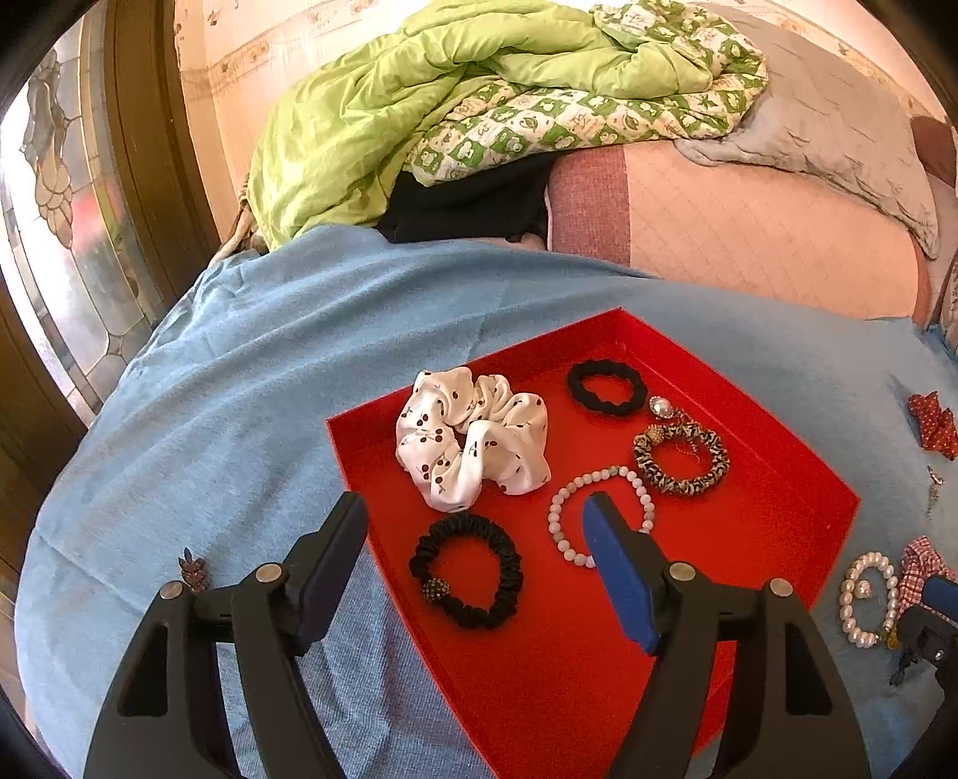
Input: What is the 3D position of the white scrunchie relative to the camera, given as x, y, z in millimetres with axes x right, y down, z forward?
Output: (23, 35, 186)
